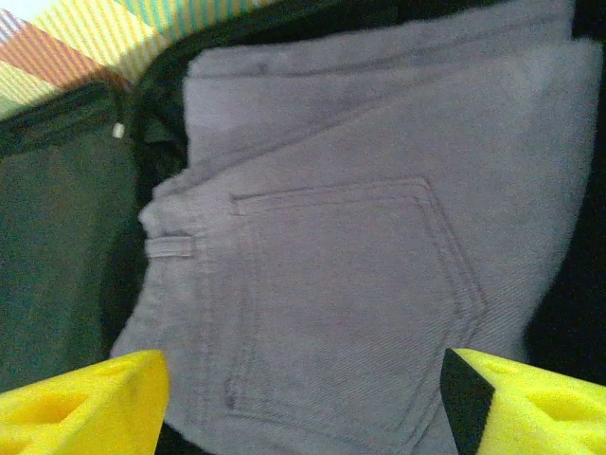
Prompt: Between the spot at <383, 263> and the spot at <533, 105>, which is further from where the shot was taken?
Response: Out of the spot at <533, 105> and the spot at <383, 263>, the one further from the camera is the spot at <383, 263>.

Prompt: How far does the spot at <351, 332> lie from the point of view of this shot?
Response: The depth at the spot at <351, 332> is 18.7cm.

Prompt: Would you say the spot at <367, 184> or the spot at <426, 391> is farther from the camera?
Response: As for the spot at <367, 184> and the spot at <426, 391>, the farther away is the spot at <367, 184>.

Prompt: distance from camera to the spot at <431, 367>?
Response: The spot at <431, 367> is at a depth of 16.3cm.

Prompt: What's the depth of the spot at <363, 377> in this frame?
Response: The range from the camera to the spot at <363, 377> is 18.0cm.

